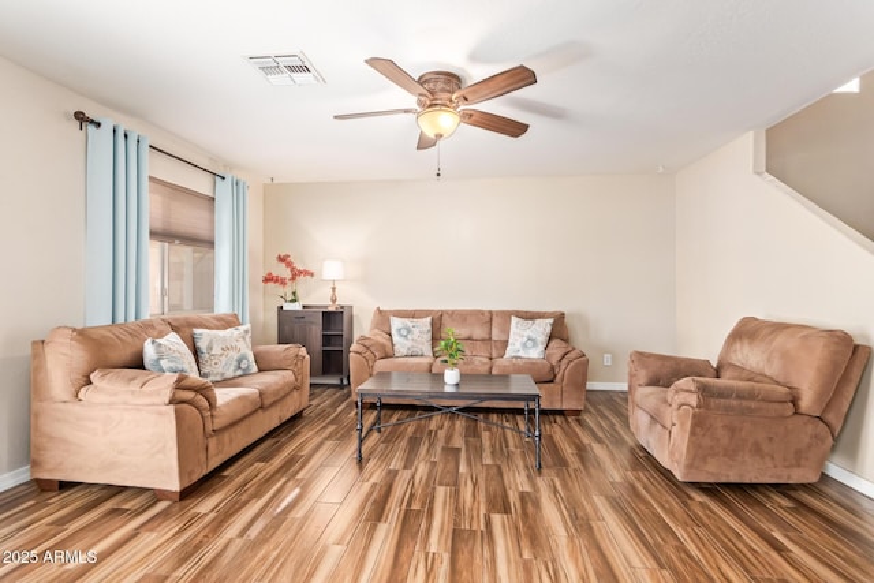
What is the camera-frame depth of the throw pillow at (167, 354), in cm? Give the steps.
Edge pixels: (142, 355), (193, 355)
Actual size across the view ≈ 33.5 cm
Size in the image = 193 − 142 = 51 px
Focal length ≈ 420 px
Depth = focal length × actual size ÷ size in the image = 420 × 33.5 ÷ 51 = 275.9 cm
